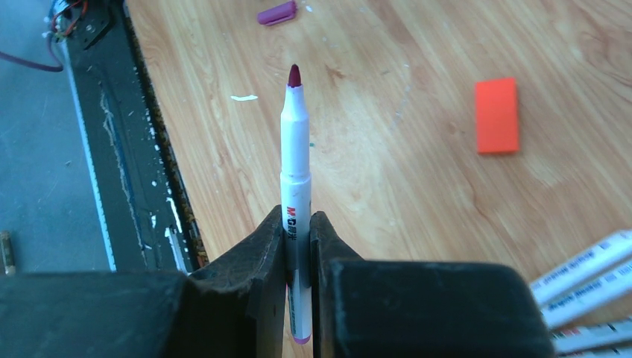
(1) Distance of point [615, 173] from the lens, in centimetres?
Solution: 19.5 cm.
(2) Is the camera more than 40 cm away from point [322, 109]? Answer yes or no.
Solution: No.
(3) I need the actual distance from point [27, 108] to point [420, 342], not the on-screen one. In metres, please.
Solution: 0.705 m.
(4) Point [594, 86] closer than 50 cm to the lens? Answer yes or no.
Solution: Yes.
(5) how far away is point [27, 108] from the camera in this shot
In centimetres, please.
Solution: 52.5 cm.
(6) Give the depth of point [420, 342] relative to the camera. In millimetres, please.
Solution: 29 mm.
